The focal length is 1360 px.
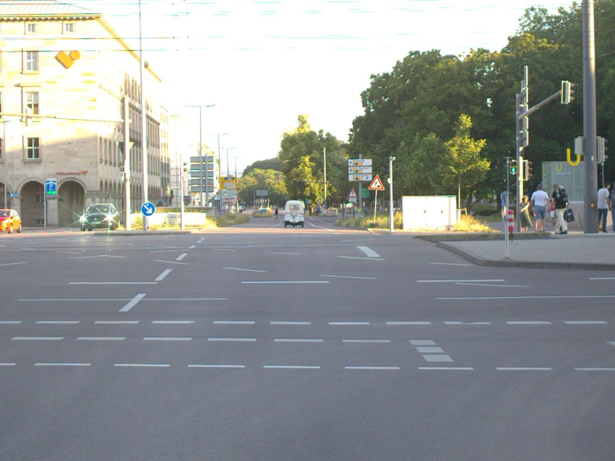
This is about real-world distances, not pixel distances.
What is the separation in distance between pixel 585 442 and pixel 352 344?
18.2ft

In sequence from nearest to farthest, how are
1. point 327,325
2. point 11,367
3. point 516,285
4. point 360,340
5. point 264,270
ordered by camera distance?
point 11,367 → point 360,340 → point 327,325 → point 516,285 → point 264,270

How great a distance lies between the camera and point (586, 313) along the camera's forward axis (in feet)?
57.8

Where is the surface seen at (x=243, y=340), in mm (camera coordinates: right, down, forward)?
(-679, 1166, 14607)

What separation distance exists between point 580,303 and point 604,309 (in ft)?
2.36

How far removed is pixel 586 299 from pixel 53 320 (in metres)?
7.57

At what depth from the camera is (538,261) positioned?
84.8 feet

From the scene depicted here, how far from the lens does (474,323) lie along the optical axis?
54.0 feet

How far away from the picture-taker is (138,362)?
41.2 ft

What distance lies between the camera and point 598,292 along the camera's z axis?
67.5 ft

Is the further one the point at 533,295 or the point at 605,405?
the point at 533,295

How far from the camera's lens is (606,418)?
32.7 feet

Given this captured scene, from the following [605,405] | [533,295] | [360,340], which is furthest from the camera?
[533,295]

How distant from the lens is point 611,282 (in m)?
22.2

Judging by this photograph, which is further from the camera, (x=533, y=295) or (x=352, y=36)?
(x=352, y=36)

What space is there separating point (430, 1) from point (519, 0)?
7.80ft

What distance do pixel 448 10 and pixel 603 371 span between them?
1085 inches

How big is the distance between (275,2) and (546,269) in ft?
45.1

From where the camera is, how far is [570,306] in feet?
60.0

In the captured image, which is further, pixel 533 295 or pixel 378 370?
pixel 533 295

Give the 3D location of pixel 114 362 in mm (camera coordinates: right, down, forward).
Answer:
(-1784, 1214, 12581)

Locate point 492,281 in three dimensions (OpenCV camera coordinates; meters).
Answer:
(3.08, 0.84, 22.75)

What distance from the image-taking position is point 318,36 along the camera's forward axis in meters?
36.1
